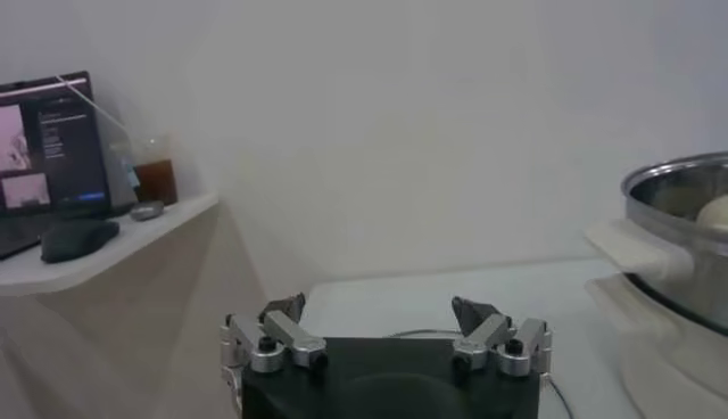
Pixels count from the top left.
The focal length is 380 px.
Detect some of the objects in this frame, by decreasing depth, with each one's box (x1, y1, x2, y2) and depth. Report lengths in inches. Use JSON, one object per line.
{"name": "black laptop", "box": [0, 72, 110, 260], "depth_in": 27.7}
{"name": "small grey round object", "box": [130, 202, 164, 222], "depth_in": 23.9}
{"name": "black computer mouse", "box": [41, 220, 119, 263], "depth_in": 18.8}
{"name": "white electric steamer pot", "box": [587, 153, 728, 419], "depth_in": 11.4}

